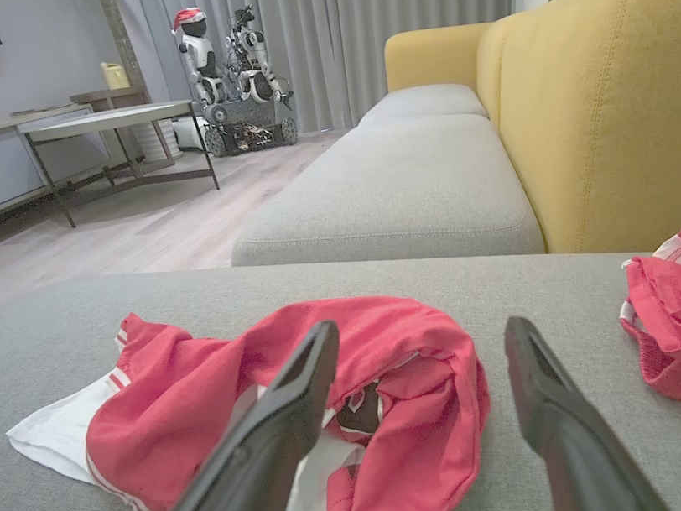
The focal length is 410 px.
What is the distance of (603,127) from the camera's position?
508 mm

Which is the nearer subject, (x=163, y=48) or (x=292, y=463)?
(x=292, y=463)

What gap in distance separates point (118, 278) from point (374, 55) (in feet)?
11.48

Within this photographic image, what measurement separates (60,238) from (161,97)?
2.25 m

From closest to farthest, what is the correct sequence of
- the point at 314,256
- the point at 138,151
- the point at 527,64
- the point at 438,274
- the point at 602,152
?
the point at 438,274, the point at 602,152, the point at 314,256, the point at 527,64, the point at 138,151

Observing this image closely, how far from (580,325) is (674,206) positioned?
0.34 metres

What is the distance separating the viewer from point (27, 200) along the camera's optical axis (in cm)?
245.3

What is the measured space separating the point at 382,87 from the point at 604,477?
3.96m

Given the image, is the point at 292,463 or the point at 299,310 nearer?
the point at 292,463

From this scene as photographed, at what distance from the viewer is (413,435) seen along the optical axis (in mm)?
219

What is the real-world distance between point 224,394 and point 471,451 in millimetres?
151

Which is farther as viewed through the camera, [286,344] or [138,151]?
[138,151]

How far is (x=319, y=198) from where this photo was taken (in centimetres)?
83.1

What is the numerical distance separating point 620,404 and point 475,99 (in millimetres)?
2026

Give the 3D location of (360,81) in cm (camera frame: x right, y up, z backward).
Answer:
(18.5, 149.1, -375.0)

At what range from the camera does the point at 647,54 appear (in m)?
0.46

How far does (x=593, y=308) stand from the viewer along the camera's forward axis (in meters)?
0.34

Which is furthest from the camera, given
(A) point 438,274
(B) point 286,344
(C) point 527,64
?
(C) point 527,64

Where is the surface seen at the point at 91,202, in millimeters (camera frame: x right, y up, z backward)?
(-1444, 298, -2737)

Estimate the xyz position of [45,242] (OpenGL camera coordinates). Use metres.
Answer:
(-1.354, 0.048, -2.163)

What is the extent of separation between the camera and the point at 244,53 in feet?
11.41

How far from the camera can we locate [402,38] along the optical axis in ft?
9.24

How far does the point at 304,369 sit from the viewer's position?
9.6 cm
